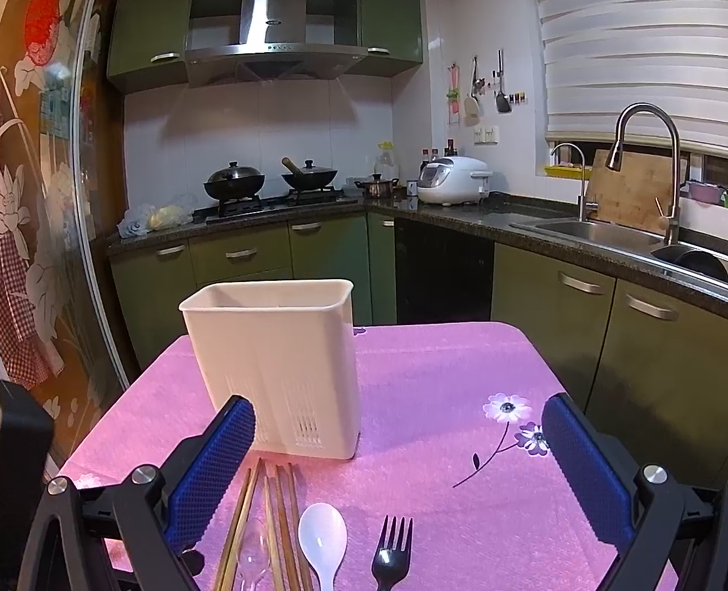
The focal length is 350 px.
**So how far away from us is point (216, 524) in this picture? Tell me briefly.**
Looks like 0.8 feet.

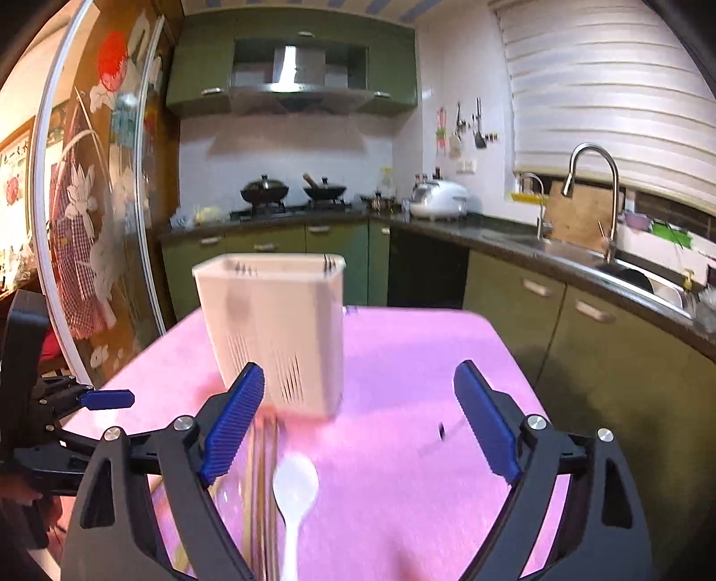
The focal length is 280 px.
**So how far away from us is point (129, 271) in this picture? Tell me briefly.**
Looks like 3.0 feet.

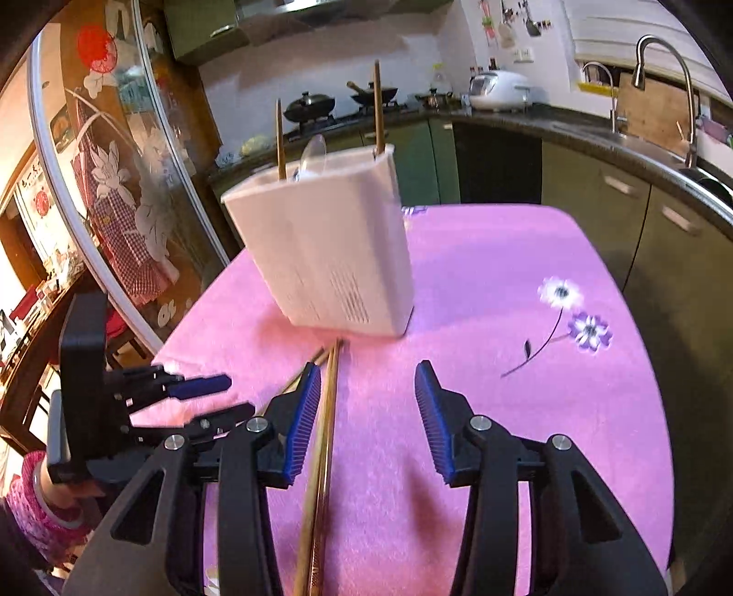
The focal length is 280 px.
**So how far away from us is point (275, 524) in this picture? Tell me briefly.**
Looks like 0.5 feet.

